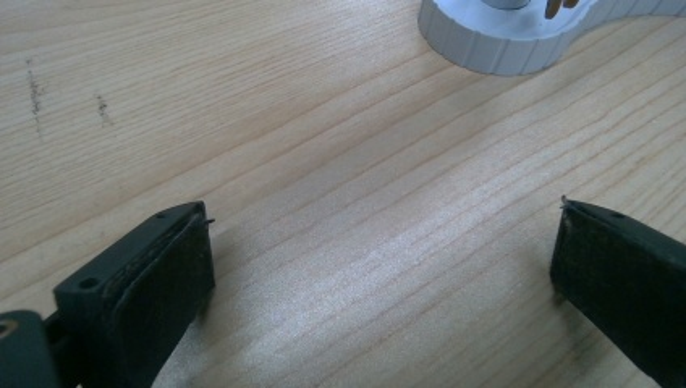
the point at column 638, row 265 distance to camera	6.3 cm
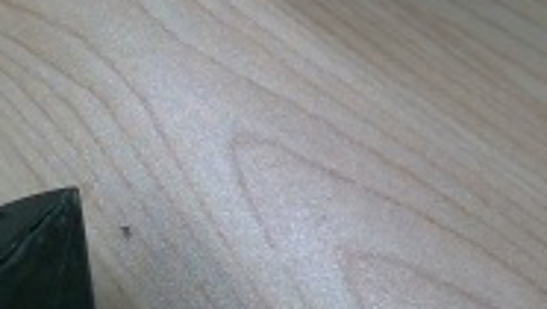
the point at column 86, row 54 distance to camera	12.4 cm
